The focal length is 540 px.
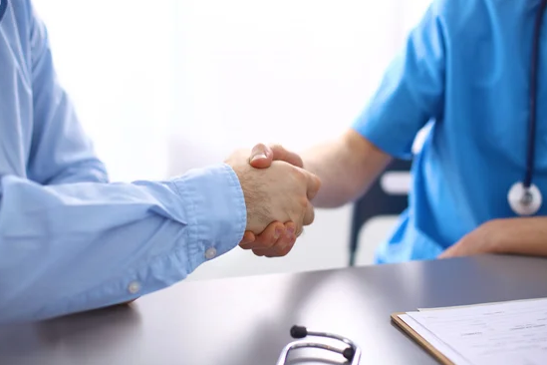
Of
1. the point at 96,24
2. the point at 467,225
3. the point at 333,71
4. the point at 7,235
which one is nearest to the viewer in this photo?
the point at 7,235

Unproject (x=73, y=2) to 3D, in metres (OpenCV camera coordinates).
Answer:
(-0.55, -0.49, 1.48)

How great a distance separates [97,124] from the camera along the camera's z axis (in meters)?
1.59

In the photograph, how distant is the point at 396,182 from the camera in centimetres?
175

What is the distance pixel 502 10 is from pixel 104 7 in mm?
1039

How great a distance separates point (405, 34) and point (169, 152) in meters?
0.93

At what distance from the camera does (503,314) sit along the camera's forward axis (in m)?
0.61

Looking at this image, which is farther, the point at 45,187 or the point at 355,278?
the point at 355,278

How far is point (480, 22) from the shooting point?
1086mm

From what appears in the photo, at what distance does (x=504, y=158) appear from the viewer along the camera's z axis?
1.06 metres

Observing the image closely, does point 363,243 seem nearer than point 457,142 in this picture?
No

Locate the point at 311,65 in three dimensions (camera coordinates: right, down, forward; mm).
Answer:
(125, -388, 1802)

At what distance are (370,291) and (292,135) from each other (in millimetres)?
1175

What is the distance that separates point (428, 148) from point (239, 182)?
634 millimetres

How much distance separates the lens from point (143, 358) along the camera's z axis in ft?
1.69

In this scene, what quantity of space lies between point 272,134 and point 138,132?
1.44 ft

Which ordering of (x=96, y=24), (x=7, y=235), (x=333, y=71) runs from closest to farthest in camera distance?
(x=7, y=235) < (x=96, y=24) < (x=333, y=71)

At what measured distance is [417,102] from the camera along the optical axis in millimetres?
1132

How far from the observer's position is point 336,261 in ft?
6.52

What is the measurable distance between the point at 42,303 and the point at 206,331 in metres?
0.17

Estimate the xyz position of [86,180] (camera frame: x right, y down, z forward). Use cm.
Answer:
(-32, 0, 94)

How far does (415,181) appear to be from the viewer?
1186mm

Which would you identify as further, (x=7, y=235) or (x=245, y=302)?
(x=245, y=302)
